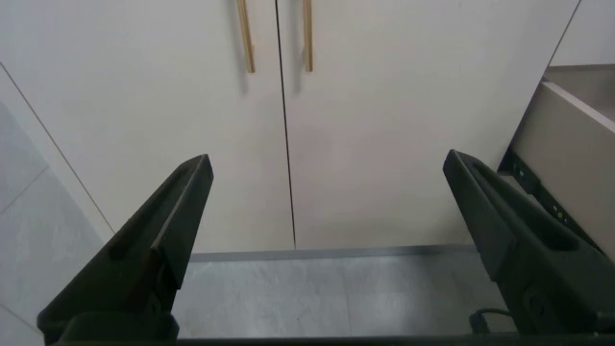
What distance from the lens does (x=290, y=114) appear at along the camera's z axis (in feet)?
1.707

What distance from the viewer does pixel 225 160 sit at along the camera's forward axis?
0.576 meters

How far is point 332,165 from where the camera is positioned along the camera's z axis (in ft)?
1.963

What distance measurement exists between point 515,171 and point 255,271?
0.665 m

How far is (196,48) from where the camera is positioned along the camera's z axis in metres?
0.438

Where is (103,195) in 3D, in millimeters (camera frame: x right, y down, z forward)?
(-404, 36, 612)

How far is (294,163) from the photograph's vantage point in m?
0.590

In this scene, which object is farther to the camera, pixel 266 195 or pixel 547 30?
pixel 266 195

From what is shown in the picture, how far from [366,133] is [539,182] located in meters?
0.314

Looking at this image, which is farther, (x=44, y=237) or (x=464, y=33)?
(x=44, y=237)

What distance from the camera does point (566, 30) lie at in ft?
1.469

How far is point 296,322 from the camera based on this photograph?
2.465ft

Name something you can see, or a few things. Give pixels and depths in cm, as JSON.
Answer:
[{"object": "cabinet doors", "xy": [384, 115], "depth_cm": 52.8}]

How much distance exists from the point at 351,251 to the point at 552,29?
2.126 feet

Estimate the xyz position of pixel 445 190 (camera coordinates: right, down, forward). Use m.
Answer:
(0.293, 0.028, 0.652)

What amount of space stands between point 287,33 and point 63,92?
1.165ft

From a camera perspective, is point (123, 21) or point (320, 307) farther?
point (320, 307)

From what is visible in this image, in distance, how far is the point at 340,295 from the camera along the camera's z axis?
80.2 centimetres
